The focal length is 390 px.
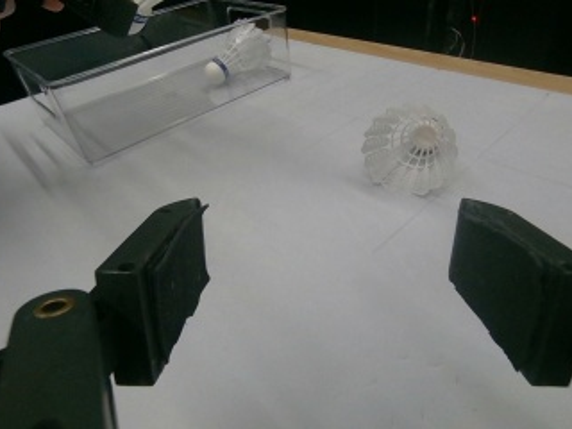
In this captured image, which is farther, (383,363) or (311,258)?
(311,258)

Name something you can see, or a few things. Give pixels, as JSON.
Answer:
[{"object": "clear box", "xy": [145, 93]}]

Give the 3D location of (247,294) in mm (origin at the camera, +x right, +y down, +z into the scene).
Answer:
(-22, 45, 220)

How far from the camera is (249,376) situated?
0.182 metres

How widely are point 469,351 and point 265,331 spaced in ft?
0.327

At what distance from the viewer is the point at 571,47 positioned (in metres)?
1.405

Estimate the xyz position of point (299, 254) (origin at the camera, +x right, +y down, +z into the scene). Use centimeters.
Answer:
(0.9, 2.5, 23.9)

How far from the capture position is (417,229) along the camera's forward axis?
245mm

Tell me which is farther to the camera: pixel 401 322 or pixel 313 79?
pixel 313 79

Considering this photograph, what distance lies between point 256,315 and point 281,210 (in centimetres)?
8.8

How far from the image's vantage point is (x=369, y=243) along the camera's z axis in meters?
0.239

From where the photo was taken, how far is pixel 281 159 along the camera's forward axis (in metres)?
0.324

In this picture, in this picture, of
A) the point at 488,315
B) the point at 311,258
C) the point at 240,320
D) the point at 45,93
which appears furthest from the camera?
the point at 45,93

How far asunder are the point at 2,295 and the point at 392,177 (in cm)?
26.5

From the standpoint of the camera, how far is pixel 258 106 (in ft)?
1.339

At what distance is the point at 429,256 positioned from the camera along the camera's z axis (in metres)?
0.226

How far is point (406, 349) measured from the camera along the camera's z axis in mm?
184

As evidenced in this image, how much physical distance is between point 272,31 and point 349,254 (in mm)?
297
